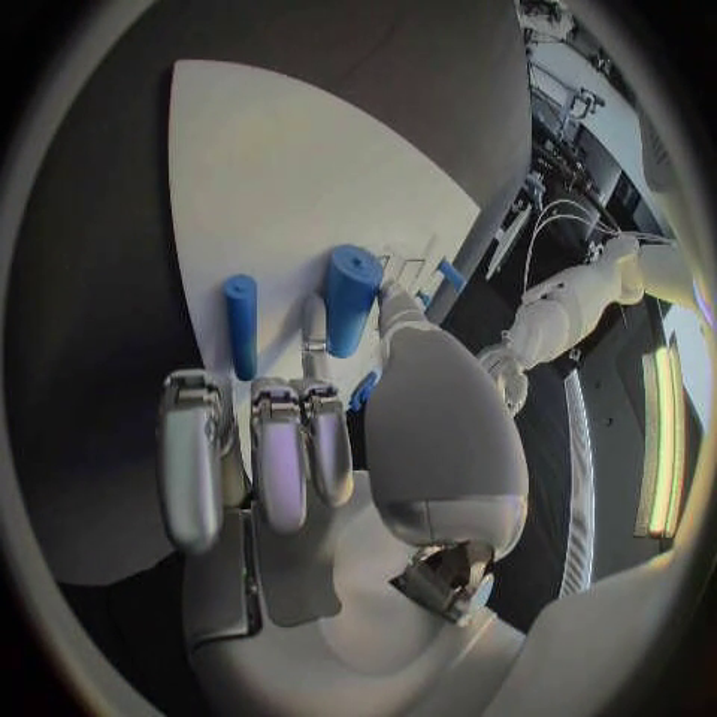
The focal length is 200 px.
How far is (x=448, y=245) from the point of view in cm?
25.1

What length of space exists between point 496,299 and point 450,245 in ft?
5.076

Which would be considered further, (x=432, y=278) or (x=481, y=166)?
(x=432, y=278)

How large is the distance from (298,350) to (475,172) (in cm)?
26.0

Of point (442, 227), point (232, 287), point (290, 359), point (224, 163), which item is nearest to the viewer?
point (224, 163)

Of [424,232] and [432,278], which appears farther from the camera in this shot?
[432,278]

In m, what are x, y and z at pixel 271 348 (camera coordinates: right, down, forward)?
(-0.055, -0.005, 0.128)

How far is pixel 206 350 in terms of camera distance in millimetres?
90

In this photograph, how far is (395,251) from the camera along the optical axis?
0.537ft

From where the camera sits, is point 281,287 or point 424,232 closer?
point 281,287

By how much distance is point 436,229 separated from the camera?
0.639 feet

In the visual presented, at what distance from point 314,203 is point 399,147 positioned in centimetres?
6.3

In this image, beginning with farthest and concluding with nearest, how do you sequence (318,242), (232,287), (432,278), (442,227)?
(432,278)
(442,227)
(318,242)
(232,287)

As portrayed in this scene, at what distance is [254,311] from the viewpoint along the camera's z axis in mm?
83

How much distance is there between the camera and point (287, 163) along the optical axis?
6.5 centimetres

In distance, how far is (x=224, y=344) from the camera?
9.7cm

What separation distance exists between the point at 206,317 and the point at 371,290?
90 millimetres

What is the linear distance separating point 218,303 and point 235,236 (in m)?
0.028

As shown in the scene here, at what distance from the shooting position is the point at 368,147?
0.083 meters

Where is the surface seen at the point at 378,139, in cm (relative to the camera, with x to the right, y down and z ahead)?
(1.4, -9.4, 8.3)

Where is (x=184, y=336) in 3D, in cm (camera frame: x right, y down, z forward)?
(-8.2, -0.8, 7.6)

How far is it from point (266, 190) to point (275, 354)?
8.9 centimetres

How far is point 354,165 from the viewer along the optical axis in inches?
3.38
